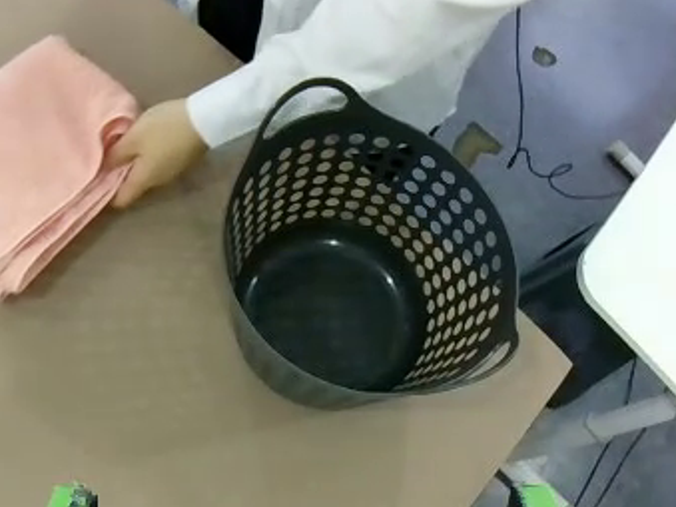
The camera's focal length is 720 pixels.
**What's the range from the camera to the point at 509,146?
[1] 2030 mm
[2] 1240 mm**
[1]

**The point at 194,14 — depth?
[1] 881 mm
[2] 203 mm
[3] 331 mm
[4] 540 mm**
[1]

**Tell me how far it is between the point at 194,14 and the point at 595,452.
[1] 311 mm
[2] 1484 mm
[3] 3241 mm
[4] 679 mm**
[2]

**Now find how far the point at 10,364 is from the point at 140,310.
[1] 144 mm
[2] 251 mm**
[1]

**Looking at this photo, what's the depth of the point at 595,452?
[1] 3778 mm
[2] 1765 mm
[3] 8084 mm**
[2]

